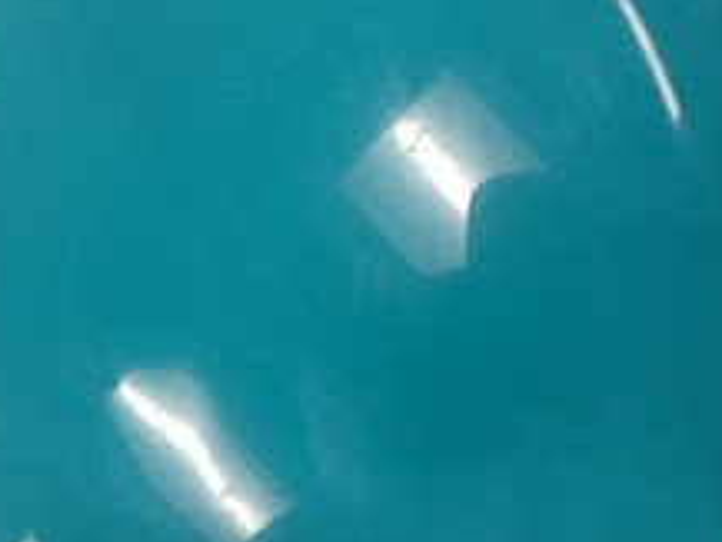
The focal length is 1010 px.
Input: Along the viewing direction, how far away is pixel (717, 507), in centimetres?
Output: 8.7 cm.
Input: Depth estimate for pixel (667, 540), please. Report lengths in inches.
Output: 3.6 in.
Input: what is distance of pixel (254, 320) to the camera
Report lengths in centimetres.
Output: 11.1 cm.
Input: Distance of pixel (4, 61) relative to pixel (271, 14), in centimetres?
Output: 3.9 cm.
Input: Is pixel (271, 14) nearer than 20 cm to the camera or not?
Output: Yes.
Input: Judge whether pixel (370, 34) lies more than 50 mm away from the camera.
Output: Yes.
